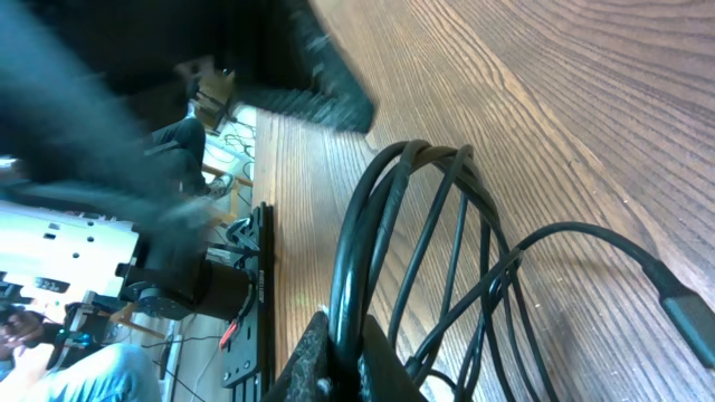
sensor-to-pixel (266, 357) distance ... 0.402 m
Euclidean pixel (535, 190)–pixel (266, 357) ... 0.324 m
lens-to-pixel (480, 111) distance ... 0.352 m
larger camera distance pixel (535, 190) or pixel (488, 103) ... pixel (488, 103)
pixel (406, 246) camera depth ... 0.343 m
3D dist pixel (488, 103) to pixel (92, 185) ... 0.333 m
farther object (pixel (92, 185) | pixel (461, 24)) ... pixel (461, 24)
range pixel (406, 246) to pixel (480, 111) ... 0.150 m
